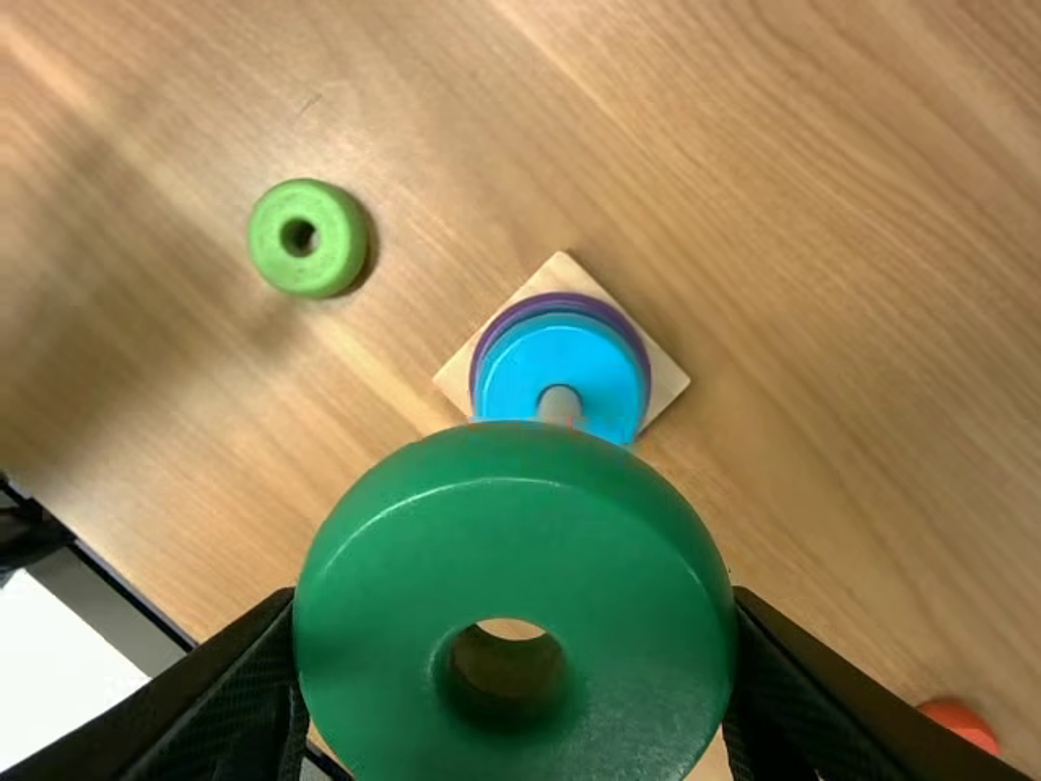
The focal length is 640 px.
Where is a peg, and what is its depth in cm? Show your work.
Pixel: (557, 405)
Edge pixels: (538, 400), (581, 410)
Size in pixels = sqrt((581 - 538)^2 + (410 - 400)^2) = 44 px
Real size ≈ 1.5 cm
Distance = focal length * real size / size in pixels = 640 * 1.5 / 44 = 21.8 cm
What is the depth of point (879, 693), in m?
0.062
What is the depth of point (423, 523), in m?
0.080
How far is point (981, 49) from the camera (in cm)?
26.7
